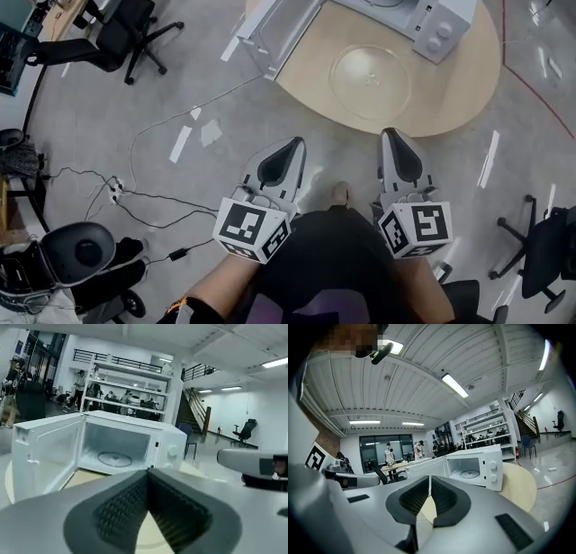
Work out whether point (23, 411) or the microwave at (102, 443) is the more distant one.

point (23, 411)

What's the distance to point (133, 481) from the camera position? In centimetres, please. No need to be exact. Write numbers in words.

ten centimetres

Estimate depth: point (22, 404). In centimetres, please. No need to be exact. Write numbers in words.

one hundred fifty-seven centimetres

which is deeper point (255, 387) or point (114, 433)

point (255, 387)

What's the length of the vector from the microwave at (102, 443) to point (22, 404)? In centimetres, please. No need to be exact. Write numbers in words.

one hundred fifty-seven centimetres

